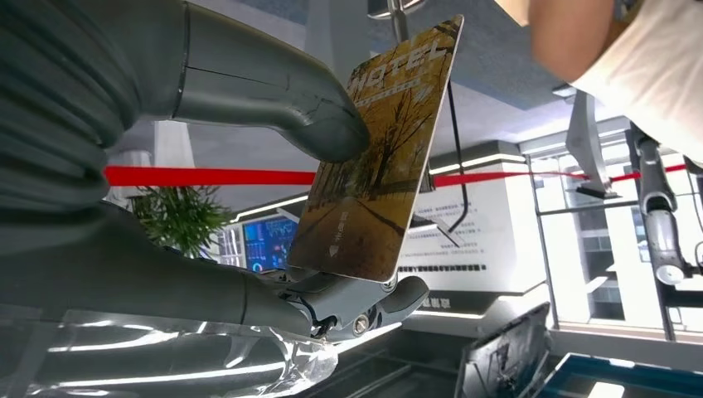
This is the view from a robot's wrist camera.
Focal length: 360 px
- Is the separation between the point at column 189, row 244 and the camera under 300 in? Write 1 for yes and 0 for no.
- 1
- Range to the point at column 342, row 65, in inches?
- About 48.6 in
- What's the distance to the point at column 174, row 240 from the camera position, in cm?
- About 268.8 cm
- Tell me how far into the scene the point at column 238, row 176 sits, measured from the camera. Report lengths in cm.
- About 96.2 cm
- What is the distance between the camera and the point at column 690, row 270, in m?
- About 1.394 m
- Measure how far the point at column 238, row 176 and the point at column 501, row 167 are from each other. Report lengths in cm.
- About 464.2 cm
